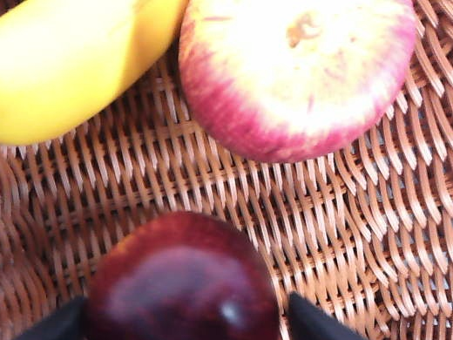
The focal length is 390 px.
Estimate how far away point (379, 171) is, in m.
0.16
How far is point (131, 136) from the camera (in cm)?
16.5
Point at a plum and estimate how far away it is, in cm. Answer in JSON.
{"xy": [183, 318], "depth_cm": 10.0}
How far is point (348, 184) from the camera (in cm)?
17.1
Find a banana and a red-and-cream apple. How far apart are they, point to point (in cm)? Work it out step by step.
Banana: pixel (43, 71), depth ≈ 10.8 cm
Red-and-cream apple: pixel (299, 73), depth ≈ 10.7 cm
Difference in the image plane ≈ 7.0 cm
Depth difference = 10.8 - 10.7 = 0.1 cm
Straight-line distance = sqrt(difference in the image plane^2 + depth difference^2) = sqrt(7.0^2 + 0.1^2) = 7.0 cm
